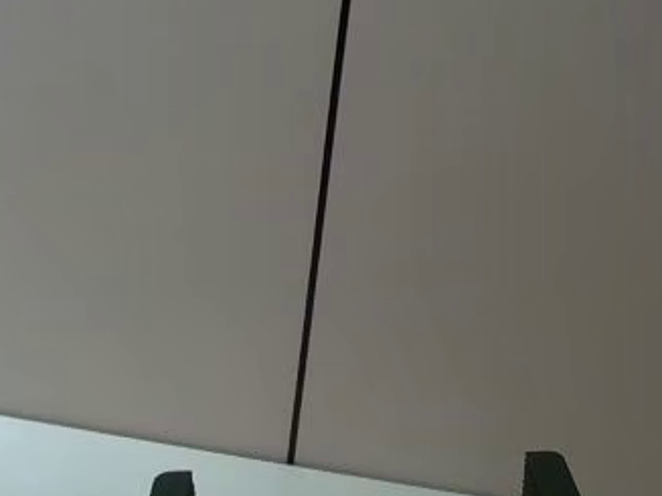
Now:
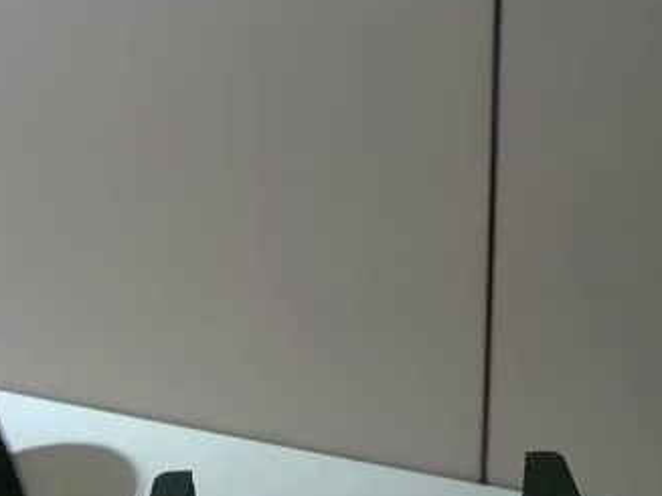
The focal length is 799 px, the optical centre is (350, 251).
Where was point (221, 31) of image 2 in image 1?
out of view
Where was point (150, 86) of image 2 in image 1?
out of view
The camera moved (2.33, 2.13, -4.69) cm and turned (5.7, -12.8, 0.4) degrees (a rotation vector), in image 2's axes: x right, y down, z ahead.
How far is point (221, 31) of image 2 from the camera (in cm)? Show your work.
Match in image 1: out of view, so can't triangulate
Depth ≈ 51.7 cm
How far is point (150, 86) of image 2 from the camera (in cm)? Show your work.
Match in image 1: out of view, so can't triangulate
Depth ≈ 54.1 cm
